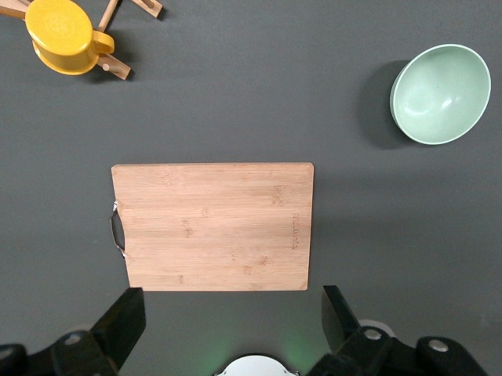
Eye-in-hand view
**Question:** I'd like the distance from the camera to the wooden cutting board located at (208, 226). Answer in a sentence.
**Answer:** Its depth is about 52 centimeters.

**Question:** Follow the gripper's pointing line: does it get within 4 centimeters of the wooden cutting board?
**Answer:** No.

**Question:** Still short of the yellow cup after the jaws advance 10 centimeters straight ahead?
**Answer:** Yes.

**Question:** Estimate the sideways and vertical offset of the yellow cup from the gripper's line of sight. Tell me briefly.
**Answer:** Just 21 centimeters to the left and 22 centimeters up.

